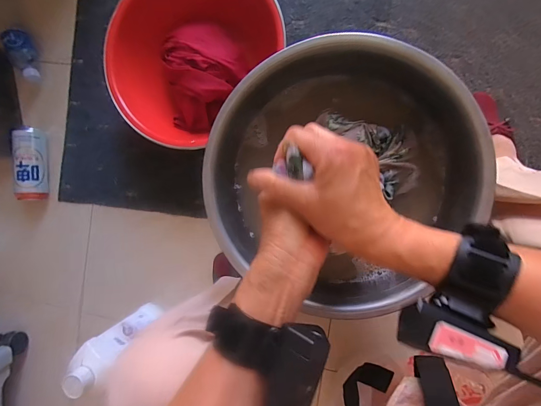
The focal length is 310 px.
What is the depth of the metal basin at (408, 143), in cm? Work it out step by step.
Endpoints: (201, 175), (496, 175)
Actual size ≈ 42.3 cm
Apparent size = 496 - 201 = 295 px
Distance = focal length × actual size / apparent size = 310 × 42.3 / 295 = 44.5 cm
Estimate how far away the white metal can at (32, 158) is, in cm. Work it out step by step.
Endpoints: (29, 126), (32, 200)
Actual size ≈ 17.5 cm
Apparent size = √((32 - 29)² + (200 - 126)²) = 74 px
Distance = focal length × actual size / apparent size = 310 × 17.5 / 74 = 73.3 cm
